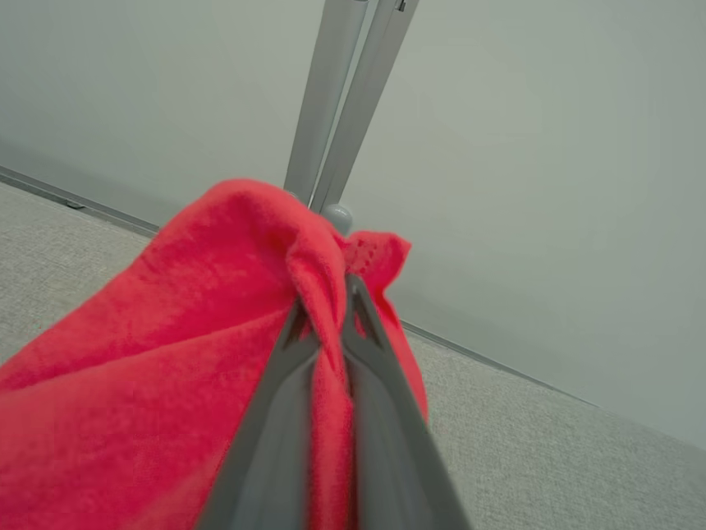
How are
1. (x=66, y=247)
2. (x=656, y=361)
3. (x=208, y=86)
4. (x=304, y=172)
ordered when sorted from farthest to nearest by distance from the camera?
(x=656, y=361) > (x=304, y=172) > (x=208, y=86) > (x=66, y=247)

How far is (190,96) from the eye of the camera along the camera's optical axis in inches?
16.64

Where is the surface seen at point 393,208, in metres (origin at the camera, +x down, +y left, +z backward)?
(-0.068, -0.048, -0.494)

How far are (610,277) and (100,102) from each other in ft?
2.096

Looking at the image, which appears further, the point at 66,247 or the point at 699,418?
the point at 699,418

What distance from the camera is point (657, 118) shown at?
37.4 cm

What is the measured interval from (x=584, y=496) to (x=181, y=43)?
0.493 metres

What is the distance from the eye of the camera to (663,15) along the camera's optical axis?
320 millimetres

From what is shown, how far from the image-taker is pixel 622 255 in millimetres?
480

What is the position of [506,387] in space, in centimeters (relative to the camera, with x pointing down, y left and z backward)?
(8.6, -10.7, -29.5)

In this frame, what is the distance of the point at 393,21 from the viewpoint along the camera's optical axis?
35.5 cm

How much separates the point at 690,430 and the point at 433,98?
0.690 meters

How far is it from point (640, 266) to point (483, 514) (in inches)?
15.47

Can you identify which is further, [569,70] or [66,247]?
[569,70]

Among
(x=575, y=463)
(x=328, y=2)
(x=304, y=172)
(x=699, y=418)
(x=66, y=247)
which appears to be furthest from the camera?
(x=699, y=418)

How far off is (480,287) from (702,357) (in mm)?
307

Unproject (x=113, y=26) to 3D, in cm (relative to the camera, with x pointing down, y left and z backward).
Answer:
(-24.4, 24.4, -38.0)

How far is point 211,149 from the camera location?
0.468 m

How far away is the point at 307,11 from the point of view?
0.354 m

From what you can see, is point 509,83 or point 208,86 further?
point 208,86

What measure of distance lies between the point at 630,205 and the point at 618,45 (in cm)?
16.6

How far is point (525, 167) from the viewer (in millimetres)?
428

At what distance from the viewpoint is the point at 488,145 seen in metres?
0.420
